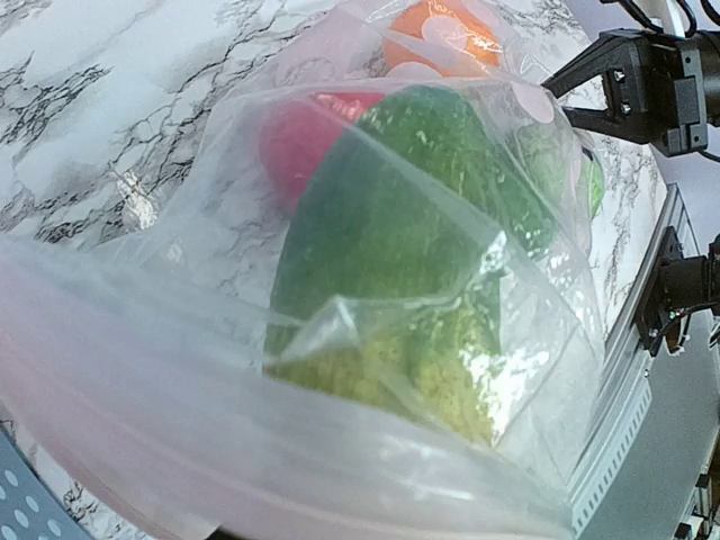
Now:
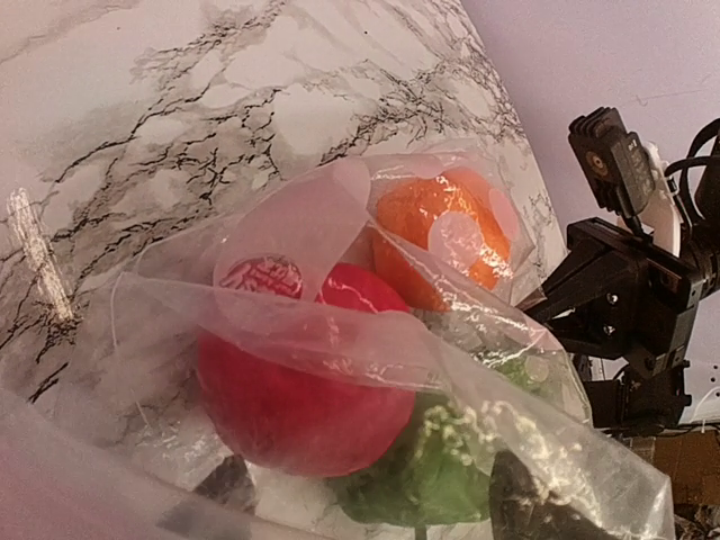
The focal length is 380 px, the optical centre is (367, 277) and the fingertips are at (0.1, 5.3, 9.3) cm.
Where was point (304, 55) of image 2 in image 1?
out of view
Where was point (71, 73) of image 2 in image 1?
[173, 28]
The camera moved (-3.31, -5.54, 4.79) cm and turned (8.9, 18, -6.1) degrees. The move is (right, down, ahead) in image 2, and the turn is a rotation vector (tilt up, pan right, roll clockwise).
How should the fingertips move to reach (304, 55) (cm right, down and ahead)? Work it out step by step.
In image 1: out of view, so can't triangulate
Depth by eye ≈ 20.1 cm
Right of the camera ≈ -3.8 cm
Down from the camera ≈ -13.4 cm
From the fingertips = (right, down, depth) - fingertips = (-3.8, -13.4, 20.1) - (0.1, 5.3, 9.3) = (-3.9, -18.7, 10.8) cm
Would the fingertips close on that exact spot? no
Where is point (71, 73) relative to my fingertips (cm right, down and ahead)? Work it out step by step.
In image 1: (173, 28)
Lens distortion: too large to triangulate
Depth by eye ≈ 10.6 cm
Right of the camera ≈ -12.0 cm
Down from the camera ≈ -8.3 cm
From the fingertips = (right, down, depth) - fingertips = (-12.0, -8.3, 10.6) - (0.1, 5.3, 9.3) = (-12.1, -13.6, 1.3) cm
Would the fingertips close on that exact spot? no
